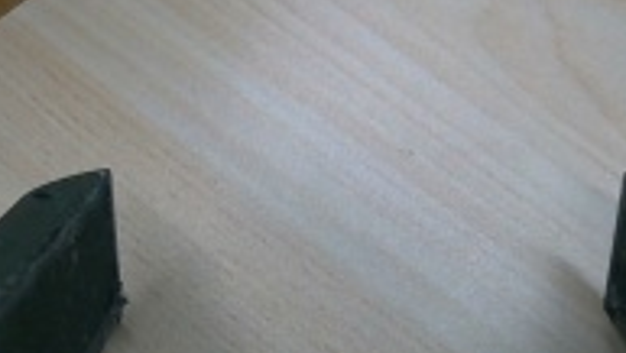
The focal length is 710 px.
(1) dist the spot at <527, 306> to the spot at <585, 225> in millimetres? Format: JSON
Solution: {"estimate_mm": 17}
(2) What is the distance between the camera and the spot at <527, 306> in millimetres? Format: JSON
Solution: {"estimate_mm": 105}
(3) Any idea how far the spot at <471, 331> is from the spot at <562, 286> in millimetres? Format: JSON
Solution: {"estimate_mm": 16}
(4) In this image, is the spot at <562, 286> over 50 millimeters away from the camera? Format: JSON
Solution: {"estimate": true}
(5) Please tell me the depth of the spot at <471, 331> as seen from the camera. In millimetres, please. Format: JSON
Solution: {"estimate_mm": 103}
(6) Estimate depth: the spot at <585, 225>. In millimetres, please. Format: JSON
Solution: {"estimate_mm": 112}
